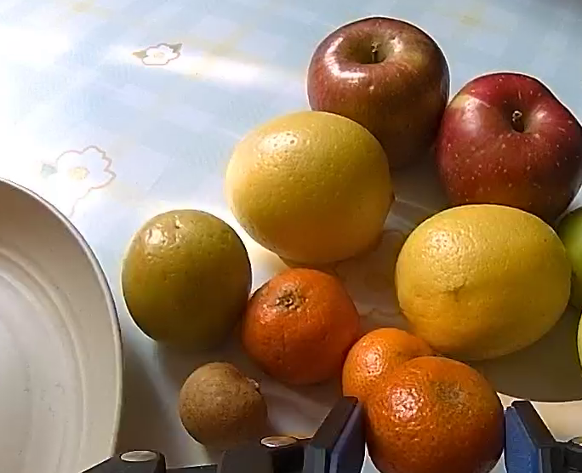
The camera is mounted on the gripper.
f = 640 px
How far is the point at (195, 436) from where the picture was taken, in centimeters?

I'd say 19 centimeters.

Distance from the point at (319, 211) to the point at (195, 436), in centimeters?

Looks like 9 centimeters.

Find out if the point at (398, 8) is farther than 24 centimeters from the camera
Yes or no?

Yes

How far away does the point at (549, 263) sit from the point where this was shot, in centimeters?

Roughly 20 centimeters from the viewpoint.

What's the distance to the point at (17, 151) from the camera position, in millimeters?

287 millimeters.

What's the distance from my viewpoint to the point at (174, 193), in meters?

0.27 meters or so.

